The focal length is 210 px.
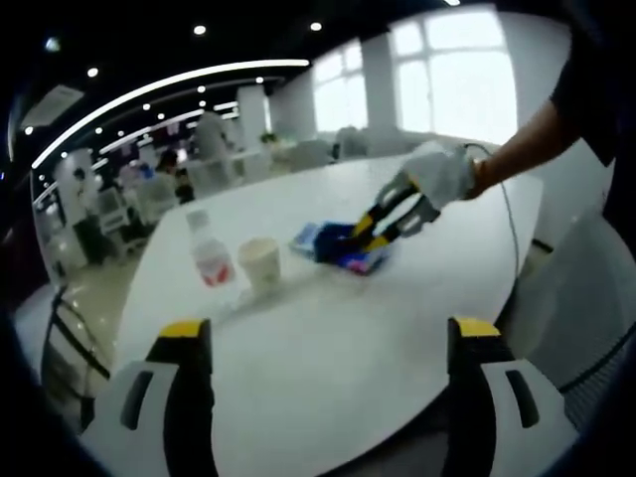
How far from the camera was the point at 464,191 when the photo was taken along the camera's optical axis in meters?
0.194

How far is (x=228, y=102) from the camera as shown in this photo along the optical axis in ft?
15.704

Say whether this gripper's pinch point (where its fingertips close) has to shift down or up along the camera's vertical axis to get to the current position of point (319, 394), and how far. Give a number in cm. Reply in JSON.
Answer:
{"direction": "down", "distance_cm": 13.3}

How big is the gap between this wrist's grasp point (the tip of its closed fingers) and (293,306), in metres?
0.215

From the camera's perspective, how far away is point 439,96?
1942mm

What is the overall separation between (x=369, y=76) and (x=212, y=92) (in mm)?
4227

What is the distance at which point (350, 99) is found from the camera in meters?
3.270

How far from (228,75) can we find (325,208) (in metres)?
5.384

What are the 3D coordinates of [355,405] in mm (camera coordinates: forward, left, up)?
(173, -33, -190)

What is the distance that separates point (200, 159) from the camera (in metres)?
2.155

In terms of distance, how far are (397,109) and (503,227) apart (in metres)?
2.769

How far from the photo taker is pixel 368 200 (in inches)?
28.19

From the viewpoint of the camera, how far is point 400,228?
0.281 m

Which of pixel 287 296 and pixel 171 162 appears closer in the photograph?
pixel 287 296

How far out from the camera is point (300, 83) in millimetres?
4239

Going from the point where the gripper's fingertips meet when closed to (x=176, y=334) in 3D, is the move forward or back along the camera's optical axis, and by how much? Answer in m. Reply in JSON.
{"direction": "back", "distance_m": 0.050}

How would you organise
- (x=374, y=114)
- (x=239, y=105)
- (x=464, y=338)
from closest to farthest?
(x=464, y=338) < (x=374, y=114) < (x=239, y=105)

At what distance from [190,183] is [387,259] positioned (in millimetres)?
2340

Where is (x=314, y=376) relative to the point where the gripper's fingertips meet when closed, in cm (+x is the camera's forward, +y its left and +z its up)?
(8.9, 1.1, -12.2)

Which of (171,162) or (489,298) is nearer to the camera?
(489,298)

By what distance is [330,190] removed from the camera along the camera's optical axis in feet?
2.783

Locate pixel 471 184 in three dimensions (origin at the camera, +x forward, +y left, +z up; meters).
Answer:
(0.189, -0.162, 0.055)

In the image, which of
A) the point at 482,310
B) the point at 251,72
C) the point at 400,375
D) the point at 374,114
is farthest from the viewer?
the point at 251,72

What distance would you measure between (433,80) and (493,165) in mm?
2733

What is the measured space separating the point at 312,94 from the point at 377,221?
4910 mm

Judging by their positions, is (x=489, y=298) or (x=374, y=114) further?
(x=374, y=114)

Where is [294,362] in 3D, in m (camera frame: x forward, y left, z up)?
(0.232, 0.040, -0.164)
